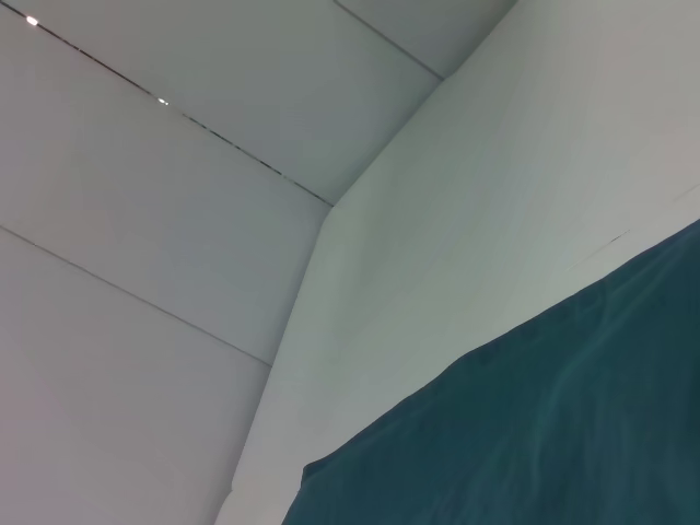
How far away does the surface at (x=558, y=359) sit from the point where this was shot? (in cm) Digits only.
42.4
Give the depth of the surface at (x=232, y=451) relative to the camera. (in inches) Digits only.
39.8
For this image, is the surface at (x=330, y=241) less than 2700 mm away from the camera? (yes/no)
yes
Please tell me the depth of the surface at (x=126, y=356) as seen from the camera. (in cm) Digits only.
100.3
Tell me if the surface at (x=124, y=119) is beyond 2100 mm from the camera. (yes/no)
no
